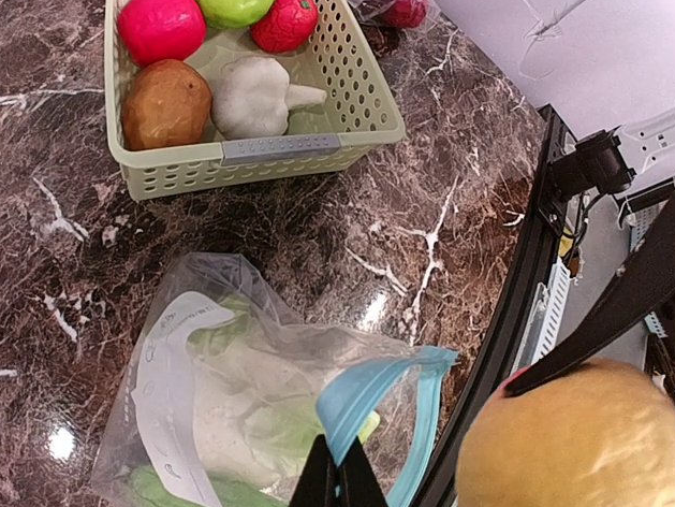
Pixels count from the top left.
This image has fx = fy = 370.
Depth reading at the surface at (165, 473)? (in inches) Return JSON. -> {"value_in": 7.1}
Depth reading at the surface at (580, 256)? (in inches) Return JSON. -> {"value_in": 19.8}
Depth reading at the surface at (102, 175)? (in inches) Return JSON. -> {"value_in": 9.4}
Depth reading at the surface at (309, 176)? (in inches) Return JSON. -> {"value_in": 12.6}
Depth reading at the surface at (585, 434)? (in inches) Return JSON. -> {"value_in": 2.5}
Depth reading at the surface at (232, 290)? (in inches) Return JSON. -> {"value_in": 10.0}
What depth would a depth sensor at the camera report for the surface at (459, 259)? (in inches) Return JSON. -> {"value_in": 14.8}
